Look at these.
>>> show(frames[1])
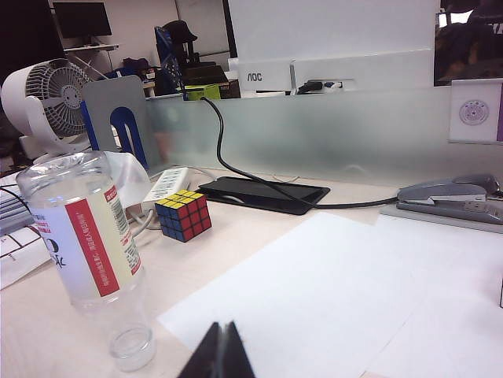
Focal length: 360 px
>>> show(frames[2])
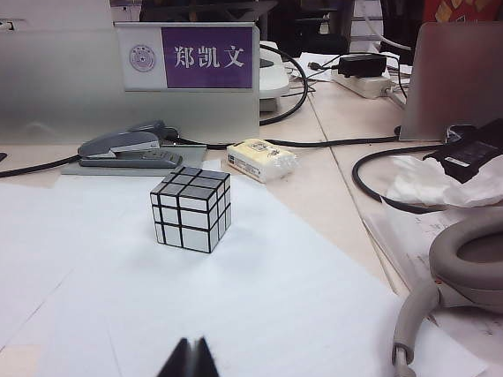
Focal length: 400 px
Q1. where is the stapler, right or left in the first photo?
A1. right

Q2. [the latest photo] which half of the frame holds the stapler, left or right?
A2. left

